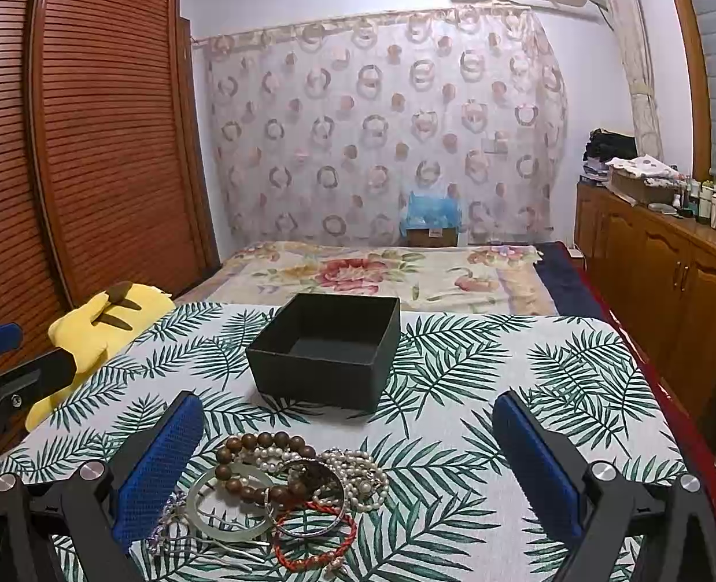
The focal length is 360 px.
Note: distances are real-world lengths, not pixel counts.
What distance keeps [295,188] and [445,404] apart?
2.139 metres

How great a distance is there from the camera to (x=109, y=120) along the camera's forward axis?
0.851 metres

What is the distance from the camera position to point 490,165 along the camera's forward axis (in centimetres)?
199.0

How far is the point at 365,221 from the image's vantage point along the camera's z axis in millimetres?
2274

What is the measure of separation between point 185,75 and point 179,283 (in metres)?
0.941

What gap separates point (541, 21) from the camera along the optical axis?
4.965ft

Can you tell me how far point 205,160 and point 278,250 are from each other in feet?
3.756

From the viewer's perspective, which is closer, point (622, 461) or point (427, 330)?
point (622, 461)

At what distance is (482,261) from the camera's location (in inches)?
53.86

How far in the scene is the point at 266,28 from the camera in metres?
1.801

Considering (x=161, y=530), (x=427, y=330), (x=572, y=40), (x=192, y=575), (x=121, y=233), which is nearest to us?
(x=192, y=575)

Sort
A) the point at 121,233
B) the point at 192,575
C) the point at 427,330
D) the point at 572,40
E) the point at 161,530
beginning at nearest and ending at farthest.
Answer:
the point at 192,575, the point at 161,530, the point at 427,330, the point at 121,233, the point at 572,40

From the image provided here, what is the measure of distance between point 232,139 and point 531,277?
6.589 ft

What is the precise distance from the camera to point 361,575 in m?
0.175

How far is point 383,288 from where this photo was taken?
123.9cm

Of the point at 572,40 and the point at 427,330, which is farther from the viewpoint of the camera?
the point at 572,40

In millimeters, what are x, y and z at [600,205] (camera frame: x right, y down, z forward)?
(1387, -490, 1651)

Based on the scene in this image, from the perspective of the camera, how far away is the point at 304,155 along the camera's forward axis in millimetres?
2147

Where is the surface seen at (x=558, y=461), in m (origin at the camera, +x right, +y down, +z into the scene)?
(0.049, 0.041, 0.070)

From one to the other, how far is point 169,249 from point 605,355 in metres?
1.383

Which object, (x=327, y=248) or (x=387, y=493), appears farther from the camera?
(x=327, y=248)

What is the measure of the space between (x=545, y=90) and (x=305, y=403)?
7.420 ft

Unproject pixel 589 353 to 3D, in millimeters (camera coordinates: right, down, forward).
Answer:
(273, 72, 351)
